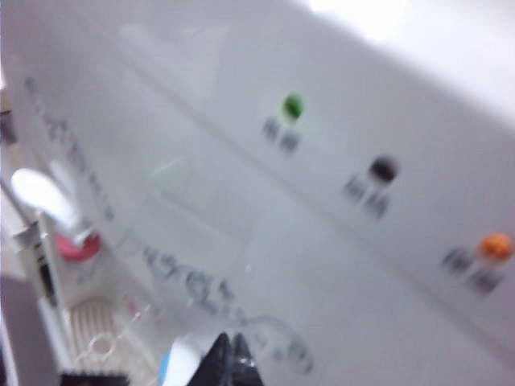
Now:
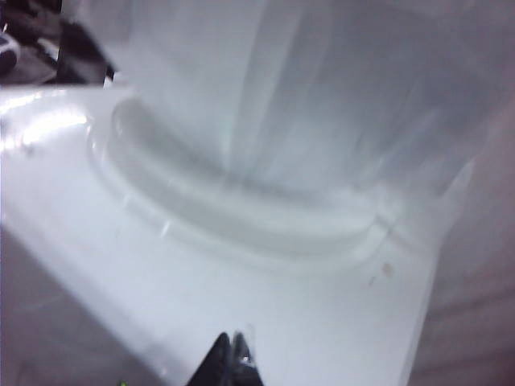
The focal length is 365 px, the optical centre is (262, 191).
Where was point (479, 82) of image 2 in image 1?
out of view
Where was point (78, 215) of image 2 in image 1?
out of view
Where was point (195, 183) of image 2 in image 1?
out of view
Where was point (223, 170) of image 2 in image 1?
out of view
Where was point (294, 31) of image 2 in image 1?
out of view
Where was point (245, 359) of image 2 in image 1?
on the gripper
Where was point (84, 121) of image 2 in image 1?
out of view
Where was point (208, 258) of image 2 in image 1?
out of view
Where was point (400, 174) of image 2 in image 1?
out of view
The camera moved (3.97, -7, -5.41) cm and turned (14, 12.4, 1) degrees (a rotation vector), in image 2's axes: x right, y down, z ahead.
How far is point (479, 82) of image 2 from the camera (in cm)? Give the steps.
Match in image 1: out of view, so can't triangulate
Depth ≈ 14.2 cm
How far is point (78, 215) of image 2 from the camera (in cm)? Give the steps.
Match in image 1: out of view, so can't triangulate
Depth ≈ 17.0 cm
